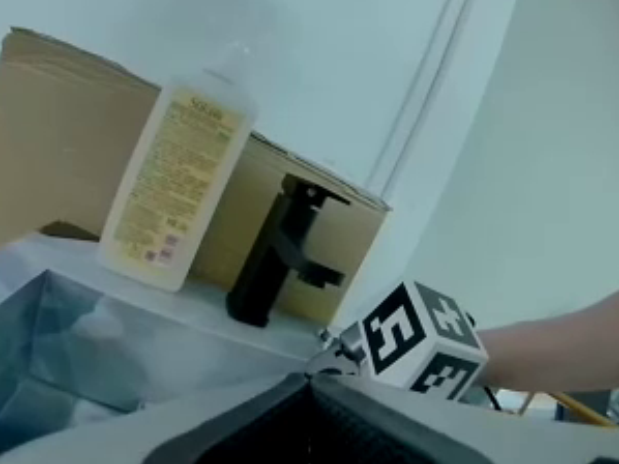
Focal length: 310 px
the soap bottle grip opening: 9.3 cm
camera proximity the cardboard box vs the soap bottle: The soap bottle
